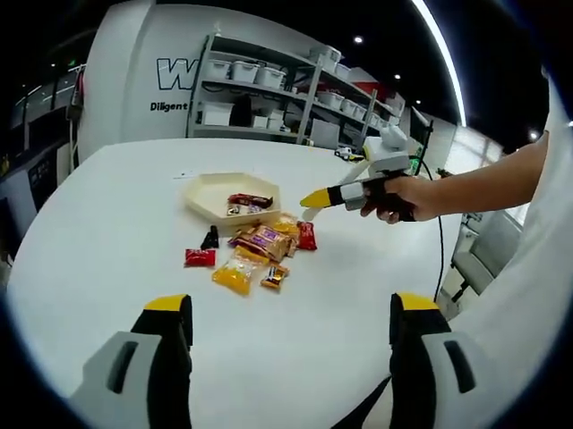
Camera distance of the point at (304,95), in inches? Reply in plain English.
In this image, the depth of the point at (304,95) is roughly 91.1 inches.
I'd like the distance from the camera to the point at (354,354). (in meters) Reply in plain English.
Relative to the camera, the point at (354,354) sits at a depth of 0.167 meters.
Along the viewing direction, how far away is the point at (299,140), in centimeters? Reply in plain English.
The distance from the camera to the point at (299,140) is 245.2 centimeters.
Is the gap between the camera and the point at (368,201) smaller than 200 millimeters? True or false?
false
